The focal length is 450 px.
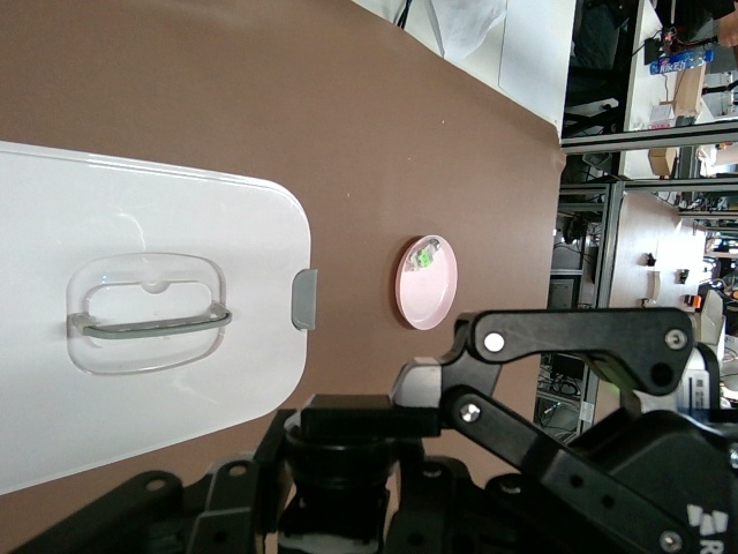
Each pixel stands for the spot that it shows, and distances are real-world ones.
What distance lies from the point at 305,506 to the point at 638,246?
227.3cm

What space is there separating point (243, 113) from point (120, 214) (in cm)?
27.9

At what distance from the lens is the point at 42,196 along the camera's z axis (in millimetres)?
298

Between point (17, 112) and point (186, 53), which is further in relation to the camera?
point (186, 53)

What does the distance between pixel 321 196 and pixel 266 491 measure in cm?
57.8

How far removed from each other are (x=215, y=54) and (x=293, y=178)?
6.96 inches

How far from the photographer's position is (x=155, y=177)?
0.350 meters

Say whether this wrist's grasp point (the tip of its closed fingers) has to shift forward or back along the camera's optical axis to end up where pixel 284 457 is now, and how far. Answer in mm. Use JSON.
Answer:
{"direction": "back", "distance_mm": 30}

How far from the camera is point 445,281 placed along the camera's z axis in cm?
91.3

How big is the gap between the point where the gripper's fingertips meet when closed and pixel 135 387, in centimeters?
26.6

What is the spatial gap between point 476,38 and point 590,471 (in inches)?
38.94

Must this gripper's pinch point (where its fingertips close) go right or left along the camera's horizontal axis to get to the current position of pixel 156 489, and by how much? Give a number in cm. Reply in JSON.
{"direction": "left", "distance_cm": 4.2}

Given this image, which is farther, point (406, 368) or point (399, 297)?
point (399, 297)

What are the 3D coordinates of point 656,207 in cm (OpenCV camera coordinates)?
(140.5, -36.9, 219.2)

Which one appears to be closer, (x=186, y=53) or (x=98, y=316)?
(x=98, y=316)

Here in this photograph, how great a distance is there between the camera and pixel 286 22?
59.0 centimetres

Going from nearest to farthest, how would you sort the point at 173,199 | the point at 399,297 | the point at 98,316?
1. the point at 98,316
2. the point at 173,199
3. the point at 399,297

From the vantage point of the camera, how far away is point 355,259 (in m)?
0.736

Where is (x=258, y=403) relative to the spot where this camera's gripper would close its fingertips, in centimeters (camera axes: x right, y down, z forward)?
(-10.4, 6.0, 28.5)

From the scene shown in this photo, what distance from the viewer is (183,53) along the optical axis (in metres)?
0.499

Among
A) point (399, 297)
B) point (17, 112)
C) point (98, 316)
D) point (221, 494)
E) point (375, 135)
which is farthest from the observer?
point (399, 297)

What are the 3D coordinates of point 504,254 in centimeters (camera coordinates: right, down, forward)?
(32.8, -6.8, 111.3)

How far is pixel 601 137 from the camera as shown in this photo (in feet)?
4.089

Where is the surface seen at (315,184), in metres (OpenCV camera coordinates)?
(-0.084, -0.144, 0.658)

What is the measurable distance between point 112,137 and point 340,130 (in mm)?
325

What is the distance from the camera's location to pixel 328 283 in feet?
2.287

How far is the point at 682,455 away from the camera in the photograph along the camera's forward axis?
11.0 centimetres
